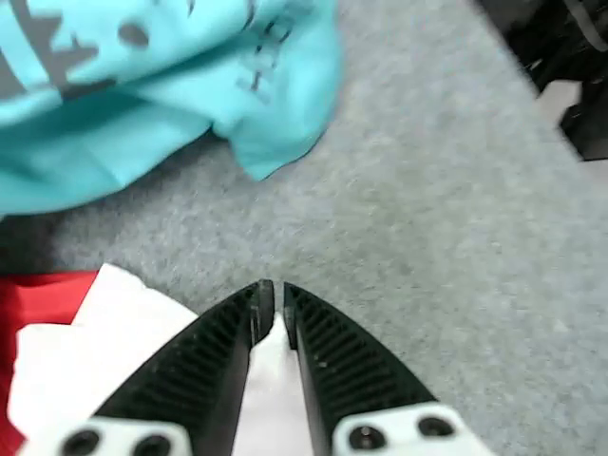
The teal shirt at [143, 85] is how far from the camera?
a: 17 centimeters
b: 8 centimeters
a
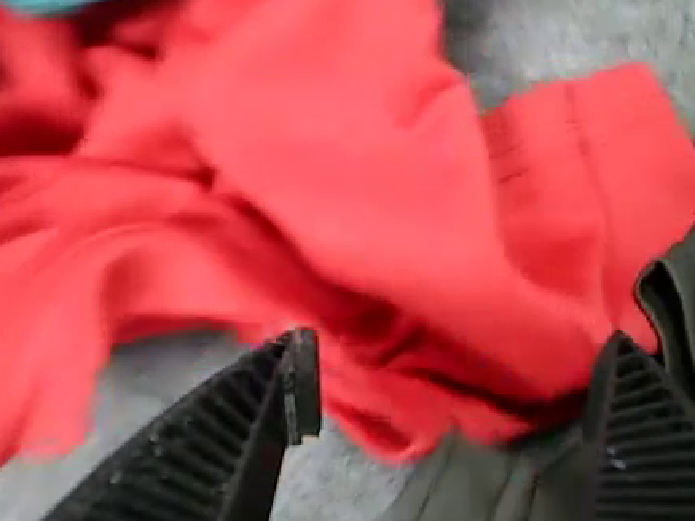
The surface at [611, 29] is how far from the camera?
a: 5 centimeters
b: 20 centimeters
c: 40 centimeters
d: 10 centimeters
b
